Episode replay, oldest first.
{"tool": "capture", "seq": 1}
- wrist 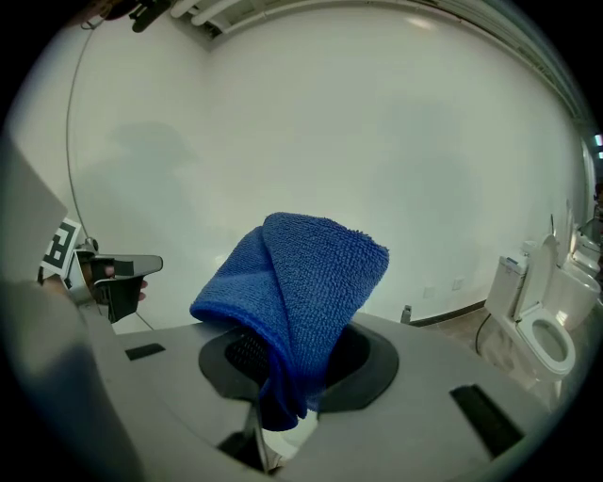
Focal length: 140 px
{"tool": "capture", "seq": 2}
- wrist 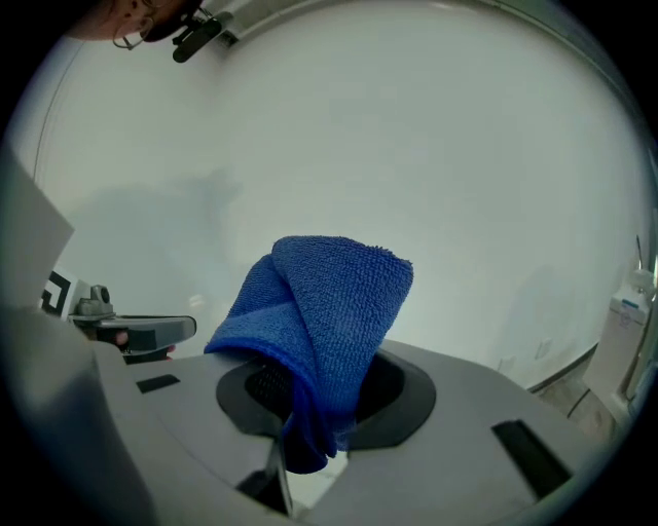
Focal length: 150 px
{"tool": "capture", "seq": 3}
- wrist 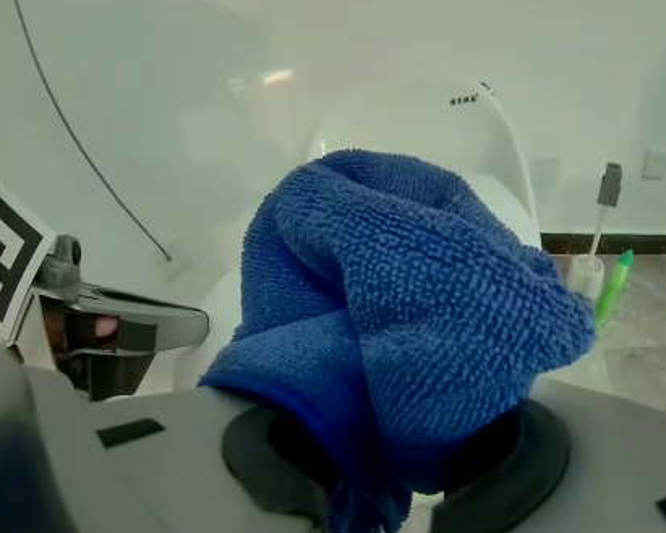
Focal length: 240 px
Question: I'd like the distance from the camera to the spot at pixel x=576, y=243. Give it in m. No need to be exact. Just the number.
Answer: 0.56

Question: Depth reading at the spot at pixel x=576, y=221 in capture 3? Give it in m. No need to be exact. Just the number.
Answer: 0.52

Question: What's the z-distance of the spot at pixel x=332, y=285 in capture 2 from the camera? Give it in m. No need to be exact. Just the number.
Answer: 0.08

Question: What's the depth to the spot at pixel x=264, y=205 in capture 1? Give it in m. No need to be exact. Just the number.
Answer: 0.75

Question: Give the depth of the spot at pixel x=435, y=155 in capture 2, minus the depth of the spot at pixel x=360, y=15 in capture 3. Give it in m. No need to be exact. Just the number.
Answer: -0.15

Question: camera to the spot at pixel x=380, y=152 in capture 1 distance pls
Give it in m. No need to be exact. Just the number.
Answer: 0.56

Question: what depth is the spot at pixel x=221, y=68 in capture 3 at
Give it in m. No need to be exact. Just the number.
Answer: 0.62

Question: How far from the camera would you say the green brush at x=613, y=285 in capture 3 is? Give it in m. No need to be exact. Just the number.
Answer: 0.32

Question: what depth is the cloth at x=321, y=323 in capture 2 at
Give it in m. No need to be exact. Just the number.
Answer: 0.07

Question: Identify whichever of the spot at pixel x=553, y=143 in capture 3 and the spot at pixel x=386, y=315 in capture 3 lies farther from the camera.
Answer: spot at pixel x=553, y=143 in capture 3

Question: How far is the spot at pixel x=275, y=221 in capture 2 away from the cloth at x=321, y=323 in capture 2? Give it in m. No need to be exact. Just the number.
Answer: 0.51

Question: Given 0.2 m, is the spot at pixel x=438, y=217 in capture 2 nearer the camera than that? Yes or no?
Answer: no

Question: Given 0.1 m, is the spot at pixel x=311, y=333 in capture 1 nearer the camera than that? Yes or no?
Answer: yes

